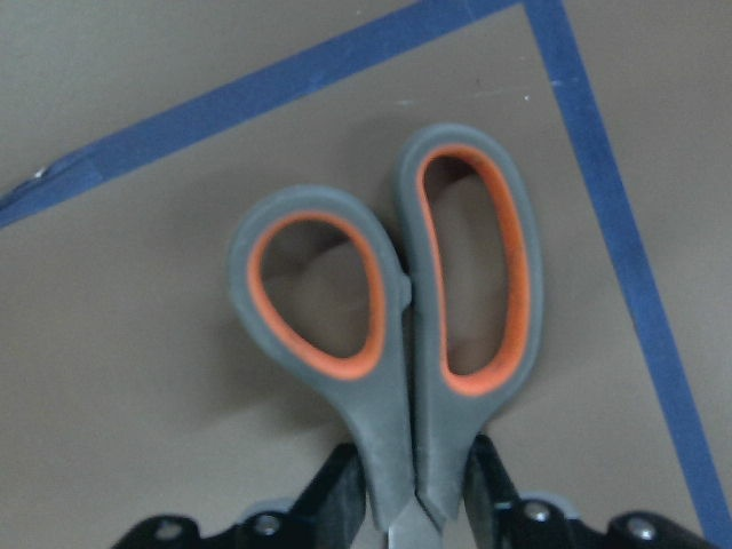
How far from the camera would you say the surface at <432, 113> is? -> 5.4in.
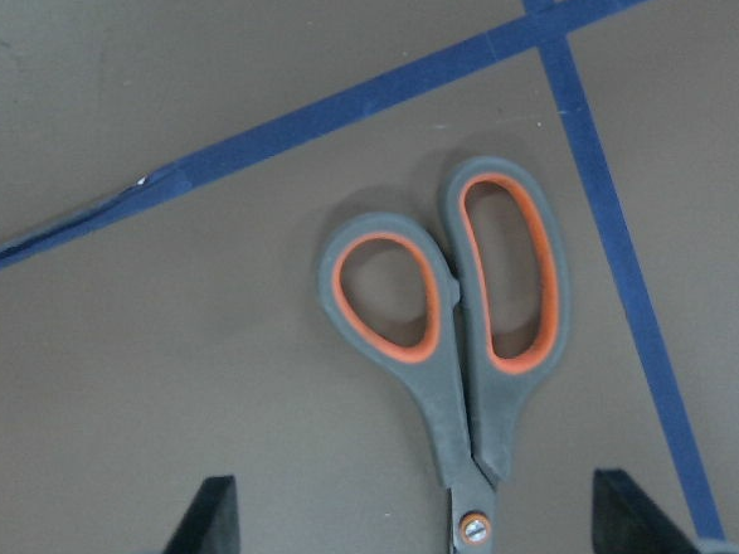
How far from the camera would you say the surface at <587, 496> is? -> 8.1in.
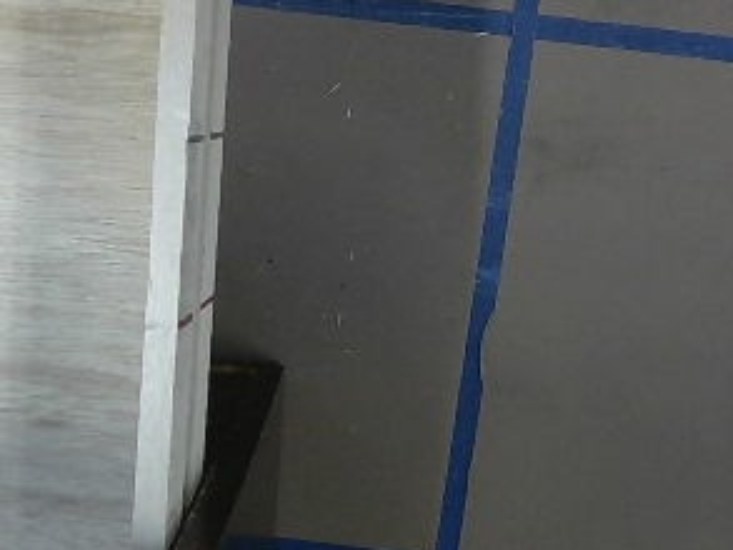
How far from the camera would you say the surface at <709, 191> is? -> 18.7in.
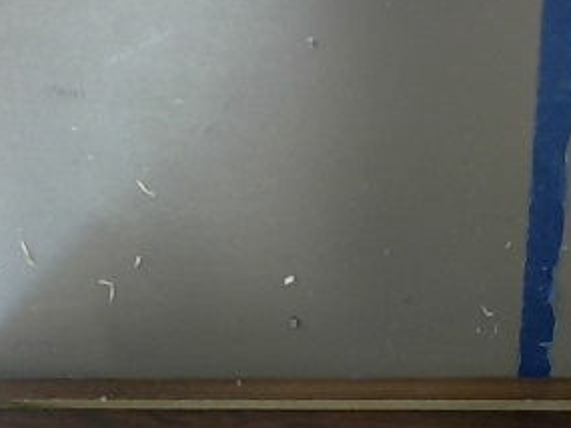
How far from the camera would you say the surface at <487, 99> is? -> 9.4in.
